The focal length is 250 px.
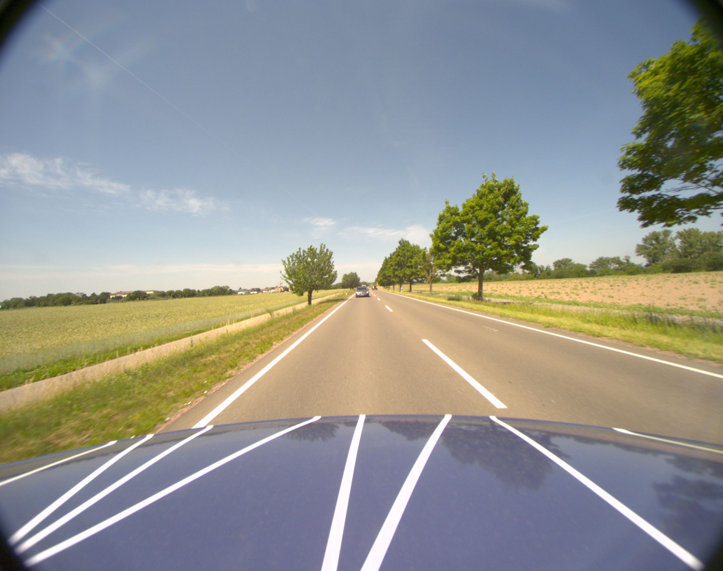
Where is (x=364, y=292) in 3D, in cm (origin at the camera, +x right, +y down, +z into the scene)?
(21, 52, 3444)

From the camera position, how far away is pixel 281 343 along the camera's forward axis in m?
7.65

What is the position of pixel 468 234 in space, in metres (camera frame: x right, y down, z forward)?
(7.59, -3.87, 18.30)

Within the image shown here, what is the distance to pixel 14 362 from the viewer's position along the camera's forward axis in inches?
367

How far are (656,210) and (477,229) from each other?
1133 centimetres

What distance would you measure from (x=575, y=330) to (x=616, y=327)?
3.67 ft

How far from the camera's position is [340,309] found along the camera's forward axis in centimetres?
1772

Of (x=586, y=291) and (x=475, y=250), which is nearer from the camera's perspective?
(x=475, y=250)

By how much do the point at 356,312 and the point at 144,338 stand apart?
40.3 feet

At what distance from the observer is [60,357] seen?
10.6m

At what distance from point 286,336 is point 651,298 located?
31.5 metres

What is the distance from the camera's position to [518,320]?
10424 mm

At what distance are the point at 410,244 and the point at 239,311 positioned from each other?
35.1 metres

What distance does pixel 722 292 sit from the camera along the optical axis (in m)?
24.8

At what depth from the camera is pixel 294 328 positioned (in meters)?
10.3

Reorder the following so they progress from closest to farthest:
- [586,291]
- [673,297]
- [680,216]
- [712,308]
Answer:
1. [680,216]
2. [712,308]
3. [673,297]
4. [586,291]

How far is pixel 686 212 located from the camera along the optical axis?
6485mm

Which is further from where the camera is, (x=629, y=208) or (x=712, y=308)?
(x=712, y=308)

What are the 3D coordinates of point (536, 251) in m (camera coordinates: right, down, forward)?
(12.08, -2.57, 17.71)

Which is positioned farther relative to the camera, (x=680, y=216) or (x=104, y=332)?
(x=104, y=332)

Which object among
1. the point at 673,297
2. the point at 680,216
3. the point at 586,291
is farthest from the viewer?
the point at 586,291

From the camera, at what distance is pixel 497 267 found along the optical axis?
1786cm

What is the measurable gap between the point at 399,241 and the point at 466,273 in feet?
102
